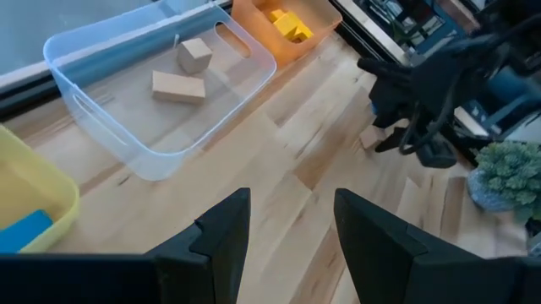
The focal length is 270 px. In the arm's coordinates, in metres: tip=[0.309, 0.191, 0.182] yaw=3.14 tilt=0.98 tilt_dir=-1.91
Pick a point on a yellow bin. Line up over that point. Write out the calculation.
Yellow bin: pixel (30, 198)
Where the gripper would land: (193, 270)
Offset right in the picture ≈ -0.142 m
Offset up in the picture ≈ 0.046 m
Picture right, in the arm's axes = (cos(yaw), sin(yaw)) = (cos(3.14), sin(3.14)) = (-1.000, 0.002)
Picture up, in the arm's axes = (-sin(yaw), cos(yaw)) = (-0.002, -1.000)
Move = offset right × picture right + offset up × picture up = -0.142 × (-1.000, 0.002) + 0.046 × (-0.002, -1.000) = (0.142, -0.046) m
Goal = tip + move = (0.309, 0.191) + (0.142, -0.046) = (0.451, 0.145) m
Distance to move = √(0.142² + (-0.046)²) = 0.149 m
Lined up before moving (within 0.02 m)? 0.149 ≥ 0.02, so no
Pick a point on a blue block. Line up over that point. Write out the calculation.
Blue block: pixel (24, 230)
Where the gripper would land: (193, 270)
Offset right in the picture ≈ -0.132 m
Offset up in the picture ≈ 0.017 m
Picture right, in the arm's axes = (cos(yaw), sin(yaw)) = (cos(3.14), sin(3.14)) = (-1.000, 0.002)
Picture up, in the arm's axes = (-sin(yaw), cos(yaw)) = (-0.002, -1.000)
Move = offset right × picture right + offset up × picture up = -0.132 × (-1.000, 0.002) + 0.017 × (-0.002, -1.000) = (0.132, -0.017) m
Goal = tip + move = (0.309, 0.191) + (0.132, -0.017) = (0.441, 0.174) m
Distance to move = √(0.132² + (-0.017)²) = 0.133 m
Lined up before moving (within 0.02 m)? 0.133 ≥ 0.02, so no
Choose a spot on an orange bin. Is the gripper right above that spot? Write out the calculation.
Orange bin: pixel (291, 24)
Where the gripper would land: (193, 270)
Offset right in the picture ≈ 0.096 m
Offset up in the picture ≈ 0.384 m
Picture right, in the arm's axes = (cos(yaw), sin(yaw)) = (cos(3.14), sin(3.14)) = (-1.000, 0.002)
Picture up, in the arm's axes = (-sin(yaw), cos(yaw)) = (-0.002, -1.000)
Move = offset right × picture right + offset up × picture up = 0.096 × (-1.000, 0.002) + 0.384 × (-0.002, -1.000) = (-0.097, -0.384) m
Goal = tip + move = (0.309, 0.191) + (-0.097, -0.384) = (0.212, -0.193) m
Distance to move = √((-0.097)² + (-0.384)²) = 0.396 m
Lined up (within 0.02 m)? 0.396 ≥ 0.02, so no
